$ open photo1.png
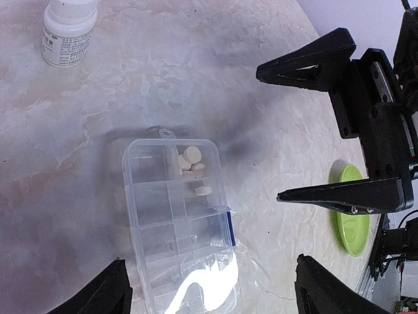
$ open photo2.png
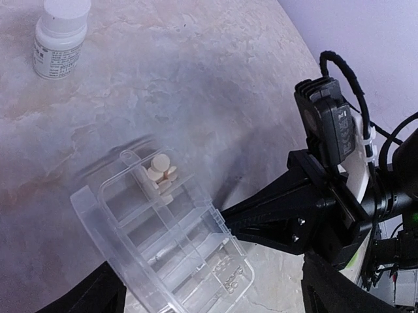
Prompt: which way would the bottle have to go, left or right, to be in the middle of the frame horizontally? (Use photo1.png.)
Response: Right.

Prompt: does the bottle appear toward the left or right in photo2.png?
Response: Left.

